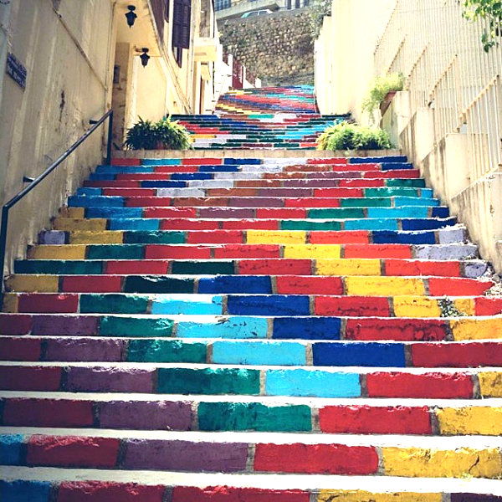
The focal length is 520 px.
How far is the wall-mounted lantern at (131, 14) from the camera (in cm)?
769.9
